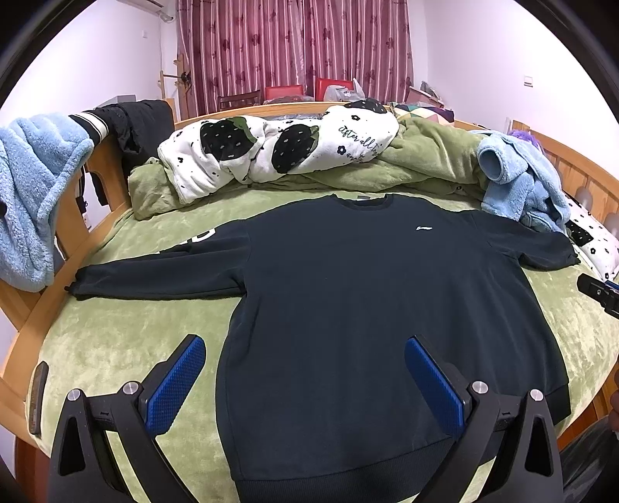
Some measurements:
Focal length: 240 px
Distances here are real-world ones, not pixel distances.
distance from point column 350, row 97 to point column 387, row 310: 1769 mm
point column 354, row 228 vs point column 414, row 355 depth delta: 392 mm
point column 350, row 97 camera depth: 1434 mm
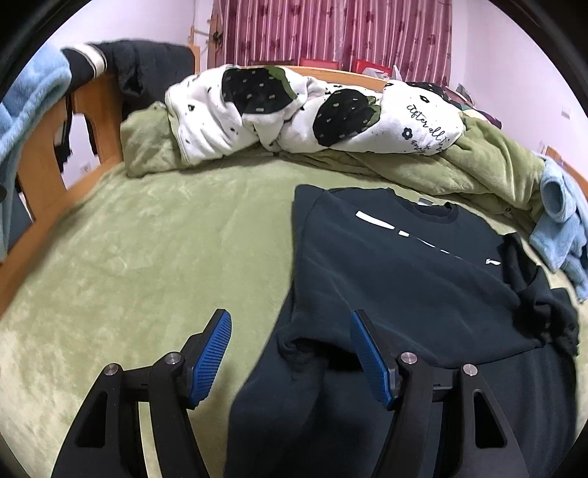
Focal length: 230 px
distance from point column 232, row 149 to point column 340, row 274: 372 mm
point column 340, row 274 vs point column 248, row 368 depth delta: 62 mm
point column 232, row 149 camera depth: 443 mm
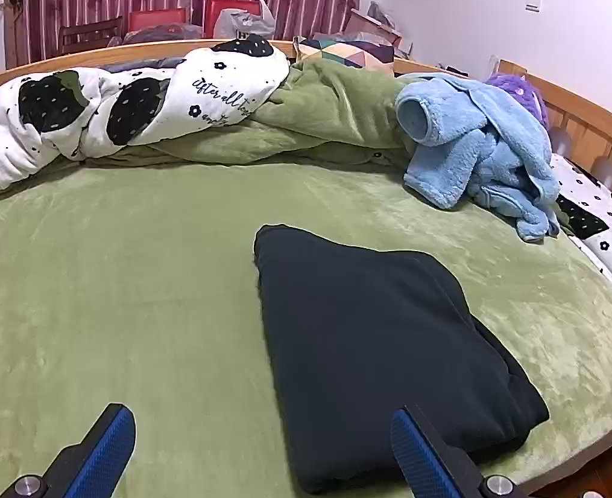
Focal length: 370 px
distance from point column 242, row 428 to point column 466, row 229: 596 mm
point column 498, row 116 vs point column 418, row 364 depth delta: 463 mm
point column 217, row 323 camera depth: 405 mm
